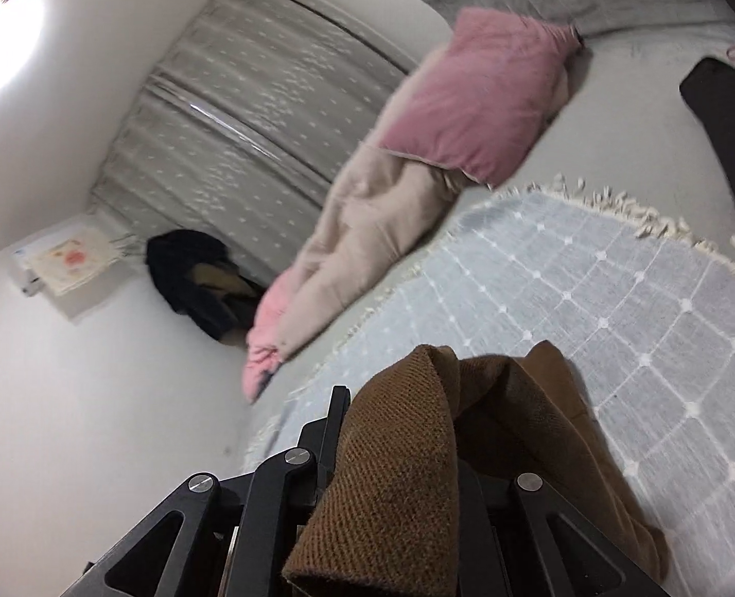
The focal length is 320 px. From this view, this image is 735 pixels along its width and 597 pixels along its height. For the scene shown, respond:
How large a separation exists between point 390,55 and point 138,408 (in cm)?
280.6

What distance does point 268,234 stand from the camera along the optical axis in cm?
225.5

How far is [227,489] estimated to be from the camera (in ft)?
0.224

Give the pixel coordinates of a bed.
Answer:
(637,120)

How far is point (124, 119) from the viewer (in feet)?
5.511

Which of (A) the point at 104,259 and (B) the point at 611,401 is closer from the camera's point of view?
(B) the point at 611,401

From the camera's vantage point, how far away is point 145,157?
73.73 inches

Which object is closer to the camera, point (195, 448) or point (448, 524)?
point (448, 524)

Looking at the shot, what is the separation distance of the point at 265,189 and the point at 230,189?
27.8cm

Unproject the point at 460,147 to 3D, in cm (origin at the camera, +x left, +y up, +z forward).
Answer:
(-21.6, 34.9, 65.2)

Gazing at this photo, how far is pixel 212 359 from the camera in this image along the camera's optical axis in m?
2.017

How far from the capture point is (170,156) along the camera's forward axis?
1.903m

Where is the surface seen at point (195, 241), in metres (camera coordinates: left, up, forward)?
(1.330, 0.450, 2.164)

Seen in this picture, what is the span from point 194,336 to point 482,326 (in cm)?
216.0

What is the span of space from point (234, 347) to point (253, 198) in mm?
1122

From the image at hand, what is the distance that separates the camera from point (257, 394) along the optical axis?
1.177 metres

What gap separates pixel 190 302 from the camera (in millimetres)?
2062

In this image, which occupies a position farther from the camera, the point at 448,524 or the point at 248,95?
the point at 248,95
